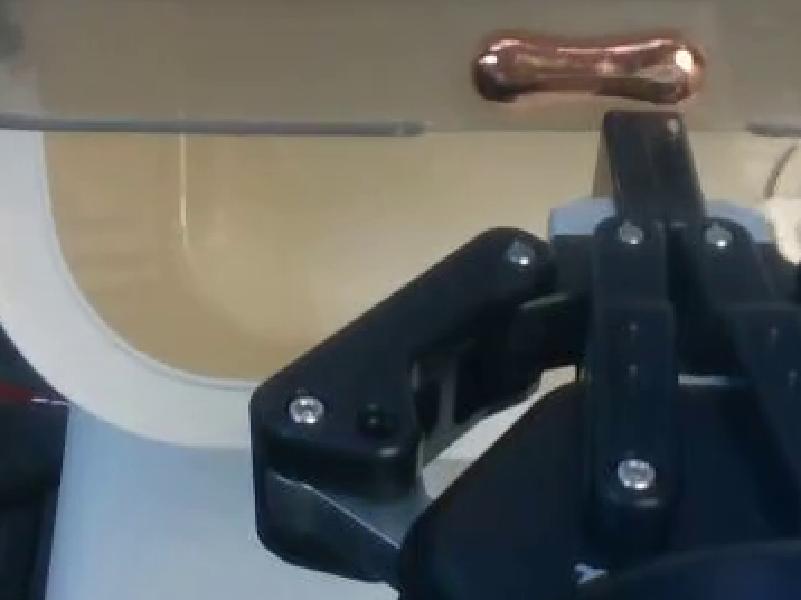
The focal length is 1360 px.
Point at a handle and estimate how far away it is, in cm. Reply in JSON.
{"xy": [589, 68], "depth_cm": 26.0}
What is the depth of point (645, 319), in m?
0.165
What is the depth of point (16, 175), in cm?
38.8
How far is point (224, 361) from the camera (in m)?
0.435
